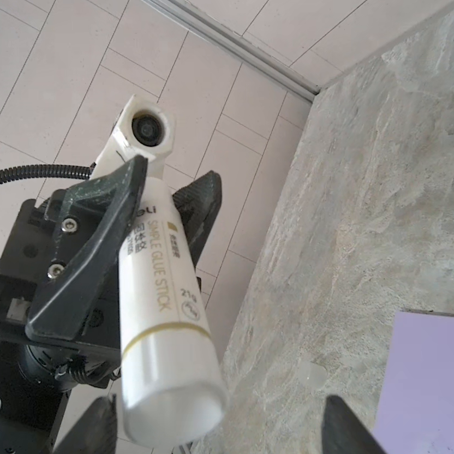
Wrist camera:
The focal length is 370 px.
(1) Suppose someone pokes the purple envelope so it slides right in the picture; does it go away from the centre or toward the centre of the frame?
Solution: away from the centre
(2) Once the photo is flipped left to right, which side of the frame holds the purple envelope, left or right?
Solution: left
